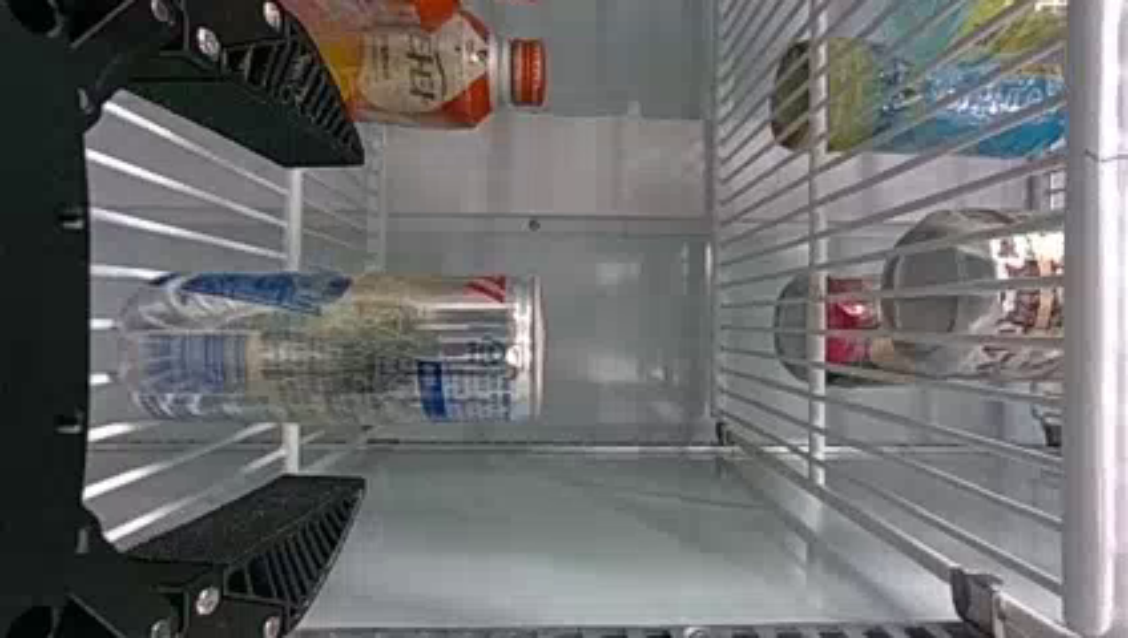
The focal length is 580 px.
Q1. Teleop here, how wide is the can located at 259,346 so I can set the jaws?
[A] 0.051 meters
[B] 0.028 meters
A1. [A] 0.051 meters

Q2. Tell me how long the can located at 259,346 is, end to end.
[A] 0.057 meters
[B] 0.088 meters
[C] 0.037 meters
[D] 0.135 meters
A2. [D] 0.135 meters

